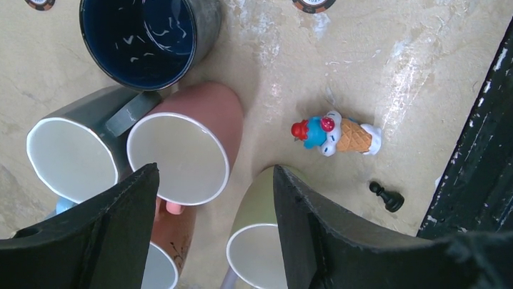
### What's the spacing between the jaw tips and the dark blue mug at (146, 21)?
0.193 m

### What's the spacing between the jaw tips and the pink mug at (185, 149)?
0.104 m

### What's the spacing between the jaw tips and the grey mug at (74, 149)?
0.165 m

